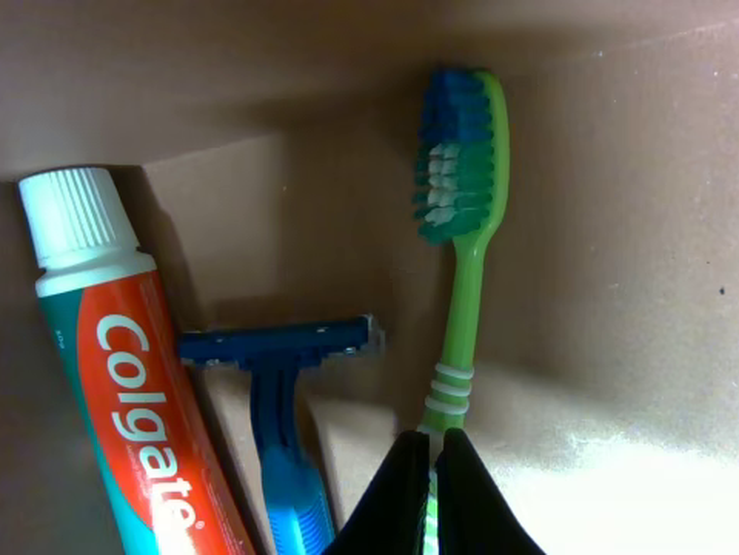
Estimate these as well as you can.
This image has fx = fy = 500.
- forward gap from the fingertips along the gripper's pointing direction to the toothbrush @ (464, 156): 0.023 m
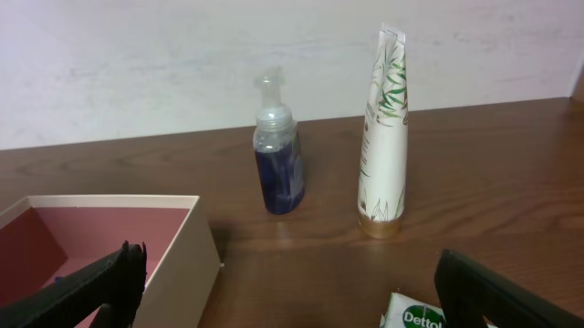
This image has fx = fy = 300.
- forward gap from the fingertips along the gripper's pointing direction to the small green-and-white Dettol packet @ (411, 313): 0.079 m
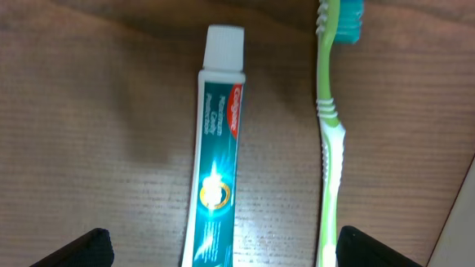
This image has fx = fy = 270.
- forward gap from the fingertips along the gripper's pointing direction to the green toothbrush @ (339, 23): 0.061 m
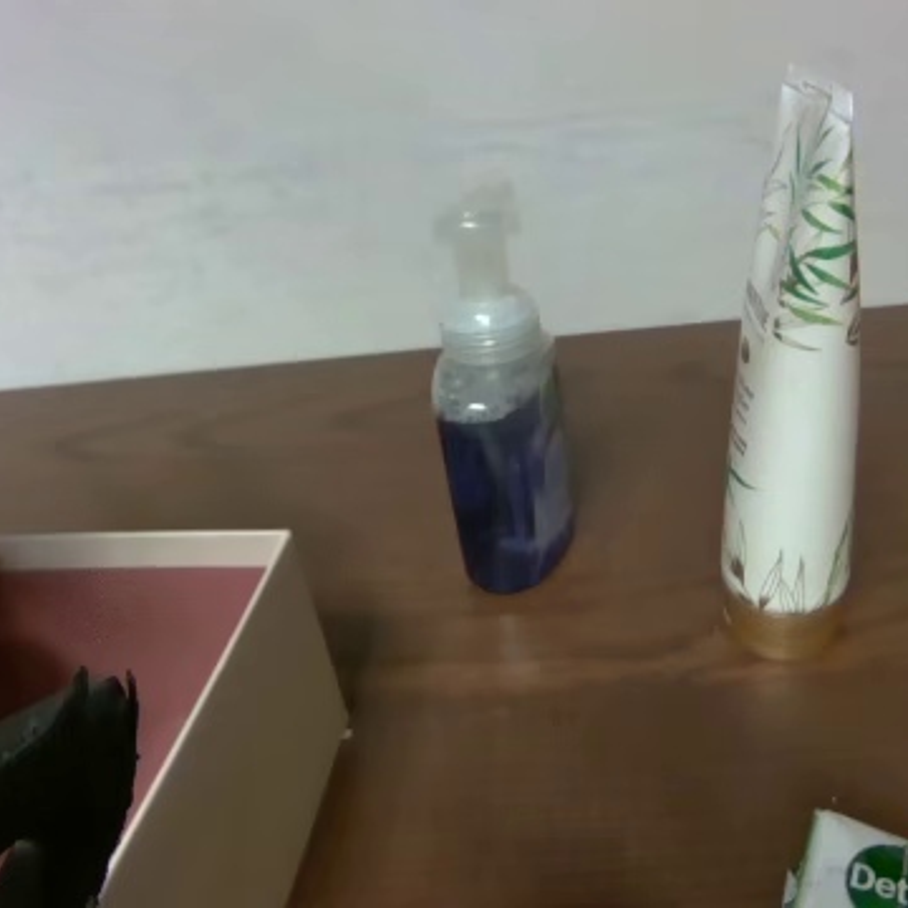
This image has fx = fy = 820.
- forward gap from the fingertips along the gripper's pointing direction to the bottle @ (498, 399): 0.233 m
